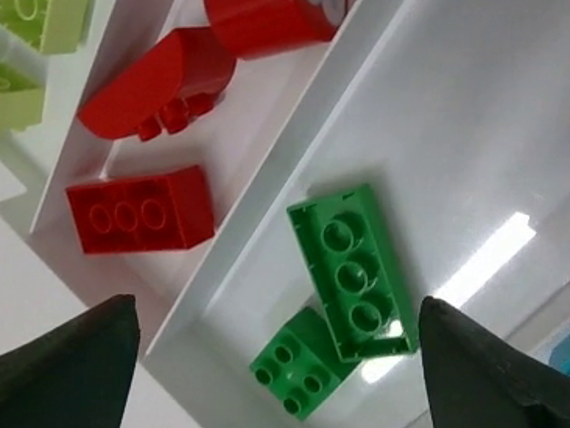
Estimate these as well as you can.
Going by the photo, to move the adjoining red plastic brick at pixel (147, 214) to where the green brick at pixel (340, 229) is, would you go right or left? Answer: right
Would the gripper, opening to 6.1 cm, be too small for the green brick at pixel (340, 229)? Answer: no
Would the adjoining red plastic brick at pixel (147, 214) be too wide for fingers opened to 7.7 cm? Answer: no
